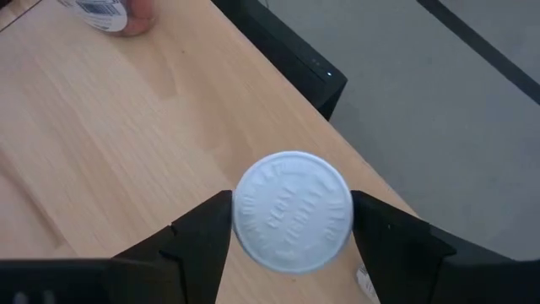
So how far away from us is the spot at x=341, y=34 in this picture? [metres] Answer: 1.248 metres.
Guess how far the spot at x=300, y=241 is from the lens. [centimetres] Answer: 9.1 centimetres.
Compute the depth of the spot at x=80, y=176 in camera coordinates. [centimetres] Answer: 20.0 centimetres.
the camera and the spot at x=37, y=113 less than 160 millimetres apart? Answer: No.
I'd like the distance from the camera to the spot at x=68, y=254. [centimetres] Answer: 33.8 centimetres.
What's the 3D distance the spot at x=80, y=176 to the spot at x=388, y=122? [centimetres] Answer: 119.1 centimetres.
